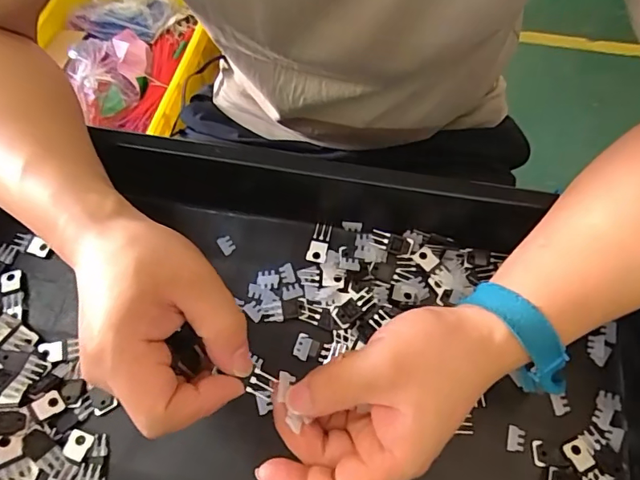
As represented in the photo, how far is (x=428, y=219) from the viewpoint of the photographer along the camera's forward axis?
38.9cm

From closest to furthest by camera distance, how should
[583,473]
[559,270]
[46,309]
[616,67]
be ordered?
[559,270]
[583,473]
[46,309]
[616,67]

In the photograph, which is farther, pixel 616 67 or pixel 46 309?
pixel 616 67

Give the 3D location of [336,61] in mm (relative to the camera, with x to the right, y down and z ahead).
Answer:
(13, -134, 352)

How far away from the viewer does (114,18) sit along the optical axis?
1330 millimetres

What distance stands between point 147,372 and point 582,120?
154.5 cm

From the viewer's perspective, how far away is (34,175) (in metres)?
0.260

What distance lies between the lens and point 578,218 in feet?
0.909

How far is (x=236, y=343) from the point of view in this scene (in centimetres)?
24.0

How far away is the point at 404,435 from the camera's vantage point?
9.06 inches

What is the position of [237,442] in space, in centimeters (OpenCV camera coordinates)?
(-5.7, 14.0, 32.5)

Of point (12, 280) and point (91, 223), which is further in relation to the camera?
point (12, 280)

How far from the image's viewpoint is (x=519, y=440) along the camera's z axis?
0.324 metres

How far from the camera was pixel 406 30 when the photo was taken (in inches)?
12.43

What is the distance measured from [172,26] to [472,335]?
138.1 centimetres

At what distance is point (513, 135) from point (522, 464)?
38.4 cm

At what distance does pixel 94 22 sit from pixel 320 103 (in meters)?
1.152

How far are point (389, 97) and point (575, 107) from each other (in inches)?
50.49

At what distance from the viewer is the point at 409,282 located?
370 millimetres

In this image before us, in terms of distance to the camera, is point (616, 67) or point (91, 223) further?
point (616, 67)

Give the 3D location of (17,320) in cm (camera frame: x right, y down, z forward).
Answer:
(-23.2, 6.2, 36.1)

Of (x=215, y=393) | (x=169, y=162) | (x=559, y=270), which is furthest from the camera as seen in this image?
(x=169, y=162)

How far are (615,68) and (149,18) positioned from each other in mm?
1351
